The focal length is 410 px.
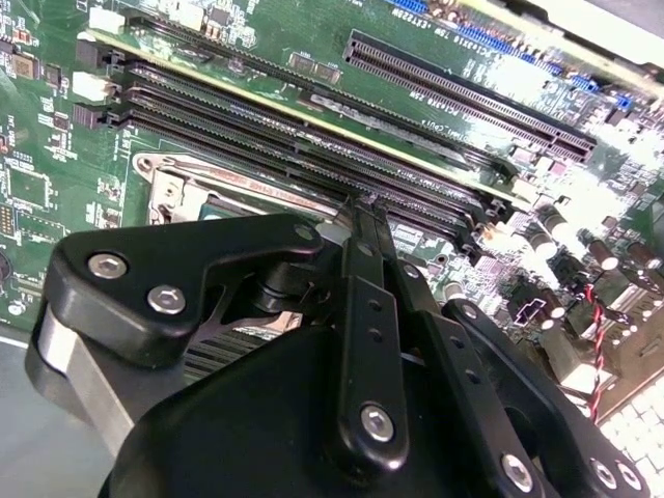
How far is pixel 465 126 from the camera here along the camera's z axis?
0.474 ft

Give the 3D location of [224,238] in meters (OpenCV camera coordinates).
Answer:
(-0.025, -0.002, 0.096)

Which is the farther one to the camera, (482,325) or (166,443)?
(482,325)

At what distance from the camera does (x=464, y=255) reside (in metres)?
0.157

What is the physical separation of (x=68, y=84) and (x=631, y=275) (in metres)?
0.225

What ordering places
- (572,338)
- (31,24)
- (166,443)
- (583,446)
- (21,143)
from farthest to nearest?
(572,338) → (21,143) → (31,24) → (583,446) → (166,443)

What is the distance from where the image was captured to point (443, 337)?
9.2 cm

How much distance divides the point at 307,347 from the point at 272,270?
0.030 meters

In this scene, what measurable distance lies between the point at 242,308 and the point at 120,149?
0.092 m

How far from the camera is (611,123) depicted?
0.464 feet

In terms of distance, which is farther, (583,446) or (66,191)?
(66,191)

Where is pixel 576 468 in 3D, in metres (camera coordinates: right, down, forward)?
(0.048, 0.043, 0.079)

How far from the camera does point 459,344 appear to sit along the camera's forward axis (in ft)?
0.305

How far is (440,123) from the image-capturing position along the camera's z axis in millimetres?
145

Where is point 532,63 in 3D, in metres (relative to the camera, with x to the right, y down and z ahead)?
(0.065, -0.059, 0.132)

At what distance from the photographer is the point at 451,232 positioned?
163 mm

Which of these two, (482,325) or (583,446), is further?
(482,325)

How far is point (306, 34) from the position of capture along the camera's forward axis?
131mm

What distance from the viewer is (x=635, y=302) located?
0.163 m

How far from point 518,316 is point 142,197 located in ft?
0.538

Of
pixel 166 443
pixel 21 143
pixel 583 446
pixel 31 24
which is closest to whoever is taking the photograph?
pixel 166 443

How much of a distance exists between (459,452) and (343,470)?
0.022 meters
